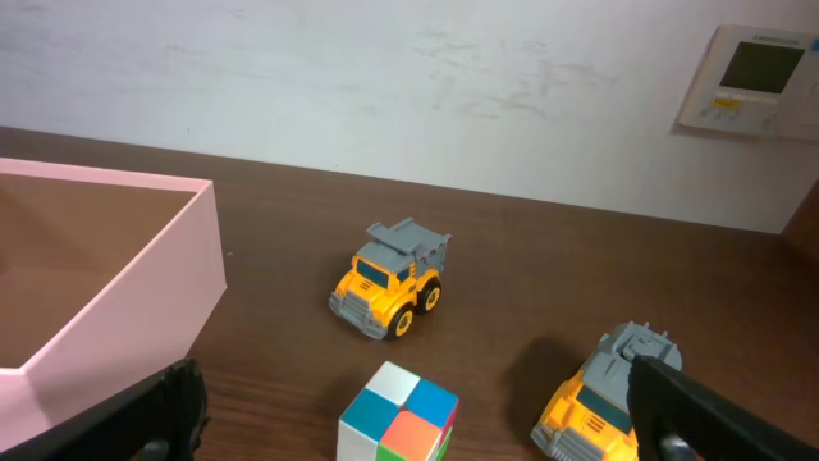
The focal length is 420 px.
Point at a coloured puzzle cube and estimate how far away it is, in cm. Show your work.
Pixel: (397, 420)
Edges: (346, 411), (456, 411)
Apparent size = 456 - 346 = 110 px
Real size: about 6.0 cm
Distance from the camera = focal length * real size / apparent size = 420 * 6.0 / 110 = 22.9 cm
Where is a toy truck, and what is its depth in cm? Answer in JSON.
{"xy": [388, 290], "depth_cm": 31.8}
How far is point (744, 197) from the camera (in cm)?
61.0
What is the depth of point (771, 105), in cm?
52.7
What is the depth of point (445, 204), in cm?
56.9
